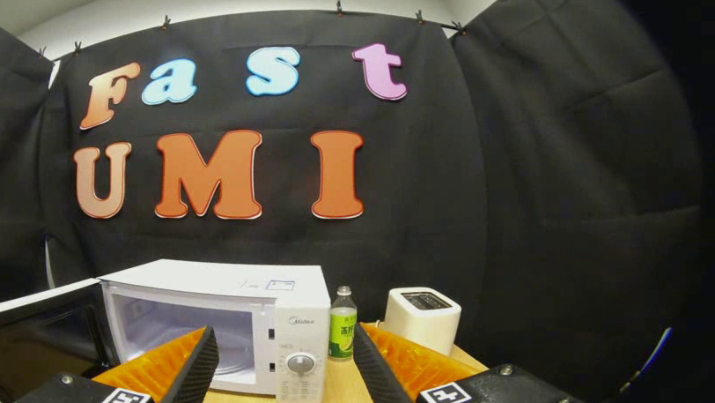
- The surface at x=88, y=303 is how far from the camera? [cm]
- 26.2 centimetres.
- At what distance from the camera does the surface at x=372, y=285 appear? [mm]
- 849 millimetres.
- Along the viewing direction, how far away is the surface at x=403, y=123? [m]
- 0.922 metres.
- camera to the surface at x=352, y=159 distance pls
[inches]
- 34.2 inches.
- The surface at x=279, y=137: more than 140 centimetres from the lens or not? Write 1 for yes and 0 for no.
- 0
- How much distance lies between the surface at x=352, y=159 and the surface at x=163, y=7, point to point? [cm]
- 124.5 centimetres.
